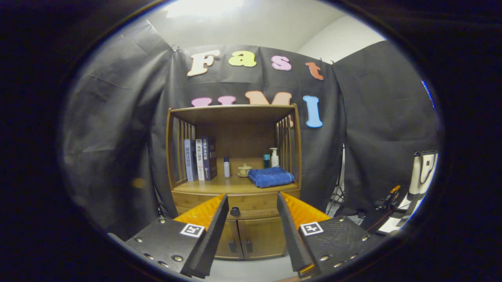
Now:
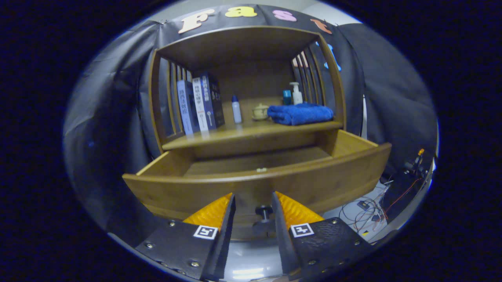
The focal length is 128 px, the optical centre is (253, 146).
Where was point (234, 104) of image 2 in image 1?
[225, 163]
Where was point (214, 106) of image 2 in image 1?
[210, 164]
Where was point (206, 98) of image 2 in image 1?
[205, 158]
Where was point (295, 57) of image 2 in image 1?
[278, 122]
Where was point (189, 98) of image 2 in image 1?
[192, 154]
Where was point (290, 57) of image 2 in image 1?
[275, 121]
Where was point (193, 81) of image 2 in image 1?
[196, 141]
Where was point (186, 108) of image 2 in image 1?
[190, 162]
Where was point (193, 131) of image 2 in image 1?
[193, 179]
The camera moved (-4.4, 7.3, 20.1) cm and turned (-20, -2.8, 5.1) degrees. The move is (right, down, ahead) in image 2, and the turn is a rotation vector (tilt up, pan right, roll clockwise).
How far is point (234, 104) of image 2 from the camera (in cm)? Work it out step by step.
Same point in image 1: (225, 163)
Lens distortion: too large to triangulate
Depth by eye ~ 50.9 cm
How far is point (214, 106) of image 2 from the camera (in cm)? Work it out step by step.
Same point in image 1: (210, 164)
Lens distortion: too large to triangulate
Depth by eye ~ 47.1 cm
